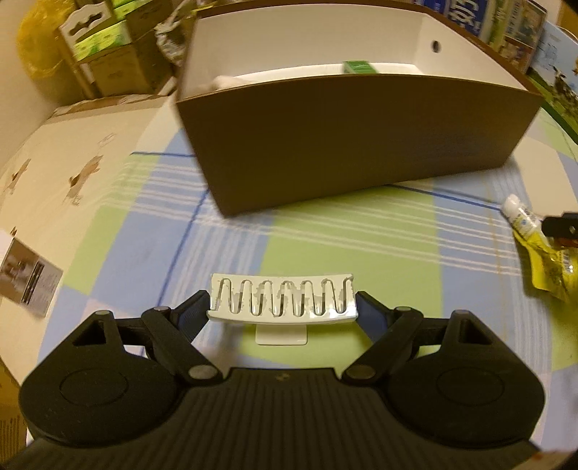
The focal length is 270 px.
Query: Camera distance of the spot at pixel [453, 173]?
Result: 241 mm.
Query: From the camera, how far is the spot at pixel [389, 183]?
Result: 236 mm.
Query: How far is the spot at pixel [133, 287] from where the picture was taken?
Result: 197 mm.
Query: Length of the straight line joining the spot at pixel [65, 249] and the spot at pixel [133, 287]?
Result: 557 mm.
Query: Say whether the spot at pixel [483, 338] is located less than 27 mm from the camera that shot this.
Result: No.
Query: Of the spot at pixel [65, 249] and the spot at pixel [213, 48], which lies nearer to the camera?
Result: The spot at pixel [213, 48].
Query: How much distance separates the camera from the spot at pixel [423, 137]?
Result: 183 mm.
